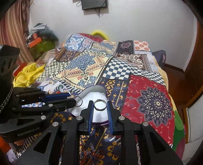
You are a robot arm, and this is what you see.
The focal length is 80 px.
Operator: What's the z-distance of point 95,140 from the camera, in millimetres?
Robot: 125 mm
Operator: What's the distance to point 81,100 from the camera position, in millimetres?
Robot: 181 mm
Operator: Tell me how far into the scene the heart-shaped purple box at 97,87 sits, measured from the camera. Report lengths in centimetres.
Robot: 19.6 cm
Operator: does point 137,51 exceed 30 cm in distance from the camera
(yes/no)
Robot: Yes
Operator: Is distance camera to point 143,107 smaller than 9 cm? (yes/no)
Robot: No
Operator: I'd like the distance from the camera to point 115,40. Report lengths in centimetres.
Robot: 118.7 cm
